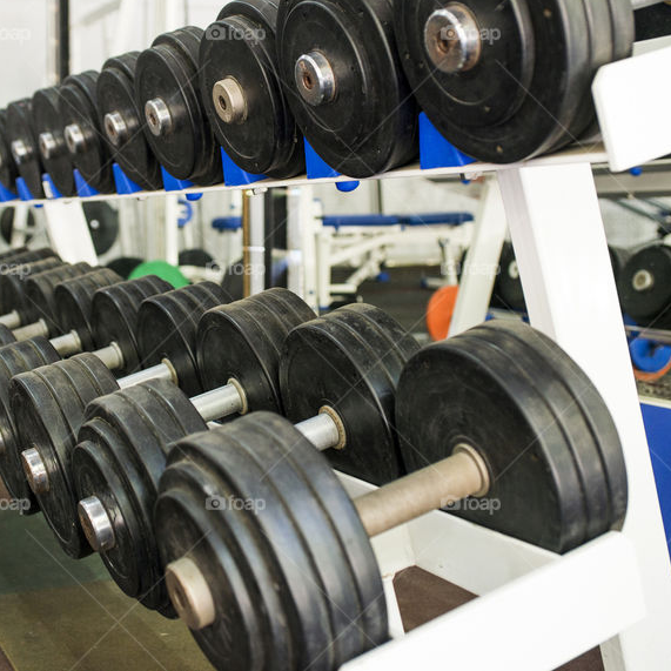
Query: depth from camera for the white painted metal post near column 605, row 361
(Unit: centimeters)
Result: 104.3 centimeters
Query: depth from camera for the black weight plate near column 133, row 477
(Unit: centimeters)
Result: 111.0 centimeters
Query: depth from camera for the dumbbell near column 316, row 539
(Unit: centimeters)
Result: 92.0 centimeters
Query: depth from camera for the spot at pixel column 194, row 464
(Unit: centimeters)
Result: 97.9 centimeters
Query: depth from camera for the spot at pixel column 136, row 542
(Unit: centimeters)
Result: 111.6 centimeters
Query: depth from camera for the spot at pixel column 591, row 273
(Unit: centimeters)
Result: 105.6 centimeters
